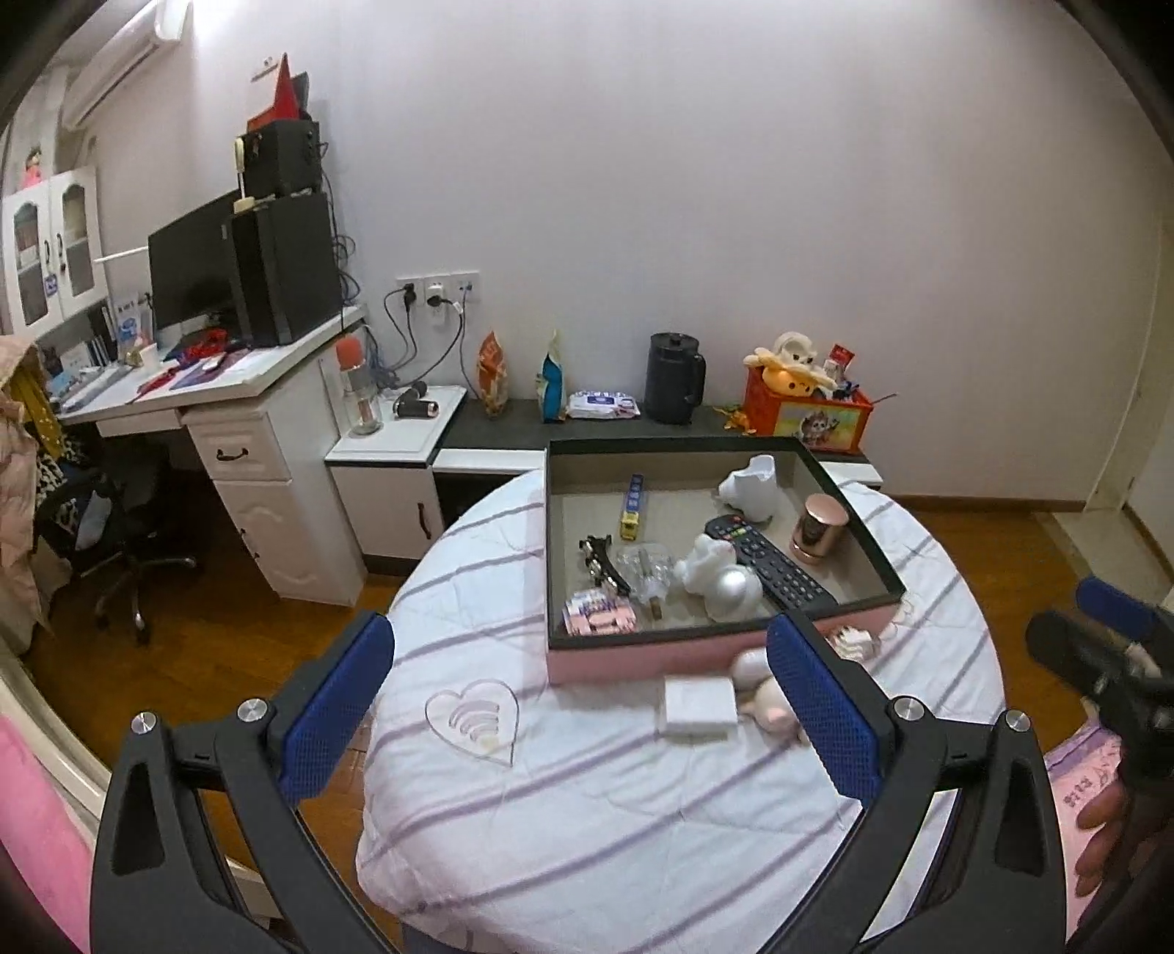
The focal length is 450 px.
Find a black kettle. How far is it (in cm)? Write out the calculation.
Location: (674, 379)
Opposite edges: (669, 425), (681, 333)
Size in the image = sqrt((681 - 669)^2 + (425 - 333)^2) = 93 px
Physical size ≈ 24.8 cm
Depth = focal length * physical size / size in the image = 450 * 24.8 / 93 = 120.0 cm
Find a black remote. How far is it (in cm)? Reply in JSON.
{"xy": [767, 562], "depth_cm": 36.4}
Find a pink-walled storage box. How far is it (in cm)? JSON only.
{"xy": [624, 665], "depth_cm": 28.1}
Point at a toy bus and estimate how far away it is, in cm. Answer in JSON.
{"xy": [632, 503], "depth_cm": 41.8}
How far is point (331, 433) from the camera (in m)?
1.059
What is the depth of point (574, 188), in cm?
97.8
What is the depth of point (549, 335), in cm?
121.8
